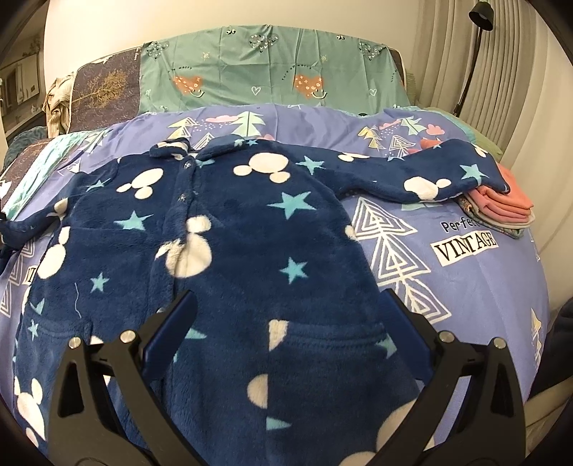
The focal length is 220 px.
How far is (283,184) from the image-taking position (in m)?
0.30

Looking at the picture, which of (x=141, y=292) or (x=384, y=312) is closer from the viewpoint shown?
(x=384, y=312)

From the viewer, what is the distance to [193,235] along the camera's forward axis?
0.21m

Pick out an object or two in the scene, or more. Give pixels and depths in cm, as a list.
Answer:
- lilac bedspread [466, 280]: 20.6 cm

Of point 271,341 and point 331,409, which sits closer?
point 331,409

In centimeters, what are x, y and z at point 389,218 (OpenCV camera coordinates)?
(13.5, -1.2, 26.8)

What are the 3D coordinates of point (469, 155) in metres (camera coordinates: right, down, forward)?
(0.321, -0.127, 0.272)

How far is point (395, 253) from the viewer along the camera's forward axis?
23.2 cm

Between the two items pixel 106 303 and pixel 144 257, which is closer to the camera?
pixel 106 303

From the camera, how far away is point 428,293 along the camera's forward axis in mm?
198

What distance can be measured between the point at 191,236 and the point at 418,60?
5.591 ft

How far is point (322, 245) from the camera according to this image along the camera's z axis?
21.9 centimetres

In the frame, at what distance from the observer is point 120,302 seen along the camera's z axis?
149 mm

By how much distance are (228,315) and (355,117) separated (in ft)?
2.66

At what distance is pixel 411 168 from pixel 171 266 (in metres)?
0.39

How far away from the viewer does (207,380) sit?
0.396 feet

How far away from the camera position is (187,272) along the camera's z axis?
0.586ft

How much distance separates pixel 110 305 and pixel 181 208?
0.453 ft
